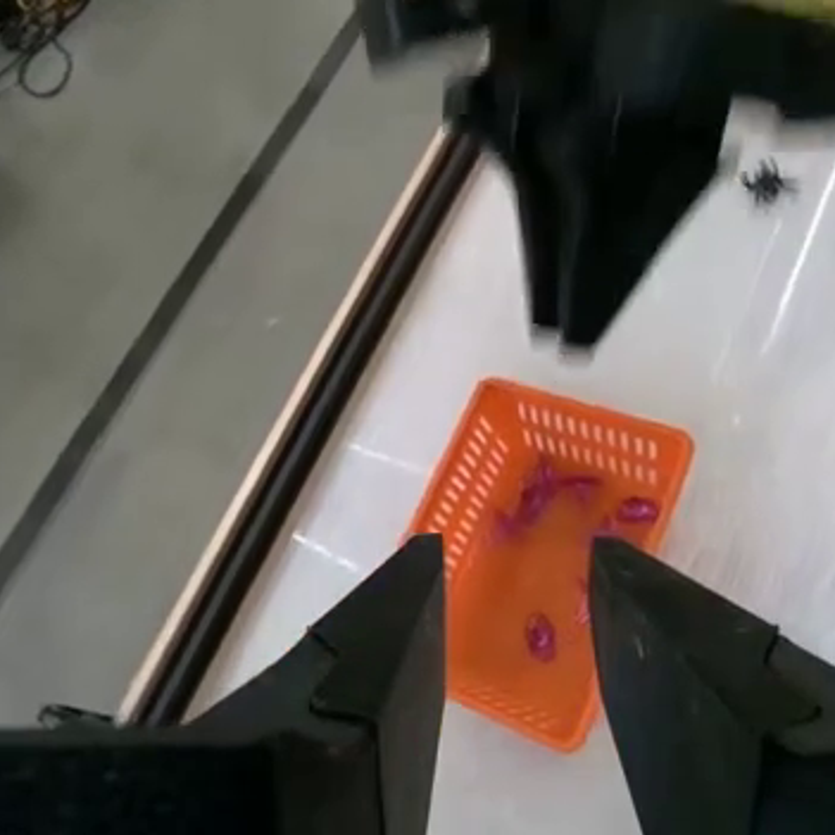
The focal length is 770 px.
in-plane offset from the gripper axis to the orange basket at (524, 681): right 2.7cm, down 19.0cm
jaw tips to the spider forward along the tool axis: 39.4cm
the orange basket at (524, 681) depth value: 38.4cm
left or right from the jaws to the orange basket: right
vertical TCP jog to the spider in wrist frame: up 4.2cm
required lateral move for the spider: right
